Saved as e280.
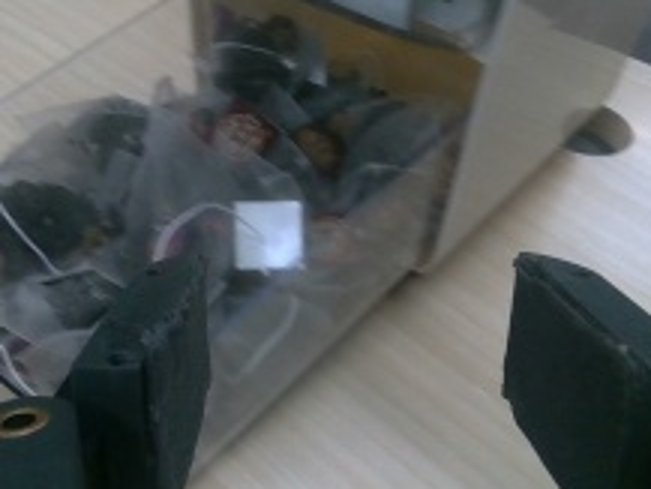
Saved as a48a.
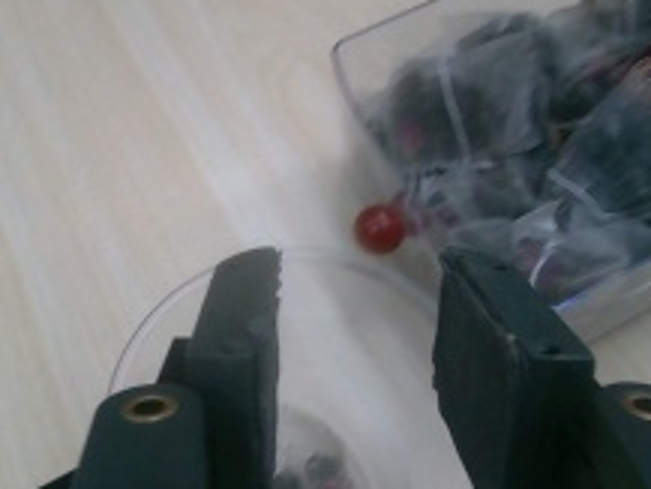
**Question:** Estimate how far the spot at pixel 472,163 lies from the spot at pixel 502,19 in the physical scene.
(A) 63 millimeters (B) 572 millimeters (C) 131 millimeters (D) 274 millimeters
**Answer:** (A) 63 millimeters

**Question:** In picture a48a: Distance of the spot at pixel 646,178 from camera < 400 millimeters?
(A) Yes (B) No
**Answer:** (A) Yes

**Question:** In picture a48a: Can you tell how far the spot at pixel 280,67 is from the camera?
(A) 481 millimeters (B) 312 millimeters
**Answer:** (B) 312 millimeters

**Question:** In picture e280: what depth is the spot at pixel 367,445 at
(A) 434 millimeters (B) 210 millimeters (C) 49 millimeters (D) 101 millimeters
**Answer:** (B) 210 millimeters

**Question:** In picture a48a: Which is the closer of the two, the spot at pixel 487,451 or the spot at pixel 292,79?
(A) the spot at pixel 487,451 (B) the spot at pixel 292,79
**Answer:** (A) the spot at pixel 487,451

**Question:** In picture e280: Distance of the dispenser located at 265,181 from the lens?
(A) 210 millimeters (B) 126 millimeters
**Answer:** (A) 210 millimeters

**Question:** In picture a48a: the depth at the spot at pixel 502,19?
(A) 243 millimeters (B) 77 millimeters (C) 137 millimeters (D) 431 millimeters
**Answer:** (A) 243 millimeters

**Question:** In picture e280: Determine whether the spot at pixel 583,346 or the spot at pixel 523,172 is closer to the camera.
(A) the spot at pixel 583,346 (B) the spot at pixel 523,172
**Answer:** (A) the spot at pixel 583,346

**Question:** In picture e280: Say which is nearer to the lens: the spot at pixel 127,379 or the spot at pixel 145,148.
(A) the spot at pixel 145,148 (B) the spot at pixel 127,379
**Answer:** (B) the spot at pixel 127,379

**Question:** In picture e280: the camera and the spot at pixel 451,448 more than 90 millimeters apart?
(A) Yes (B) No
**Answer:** (A) Yes

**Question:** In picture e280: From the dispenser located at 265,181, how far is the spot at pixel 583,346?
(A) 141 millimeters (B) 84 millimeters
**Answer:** (A) 141 millimeters

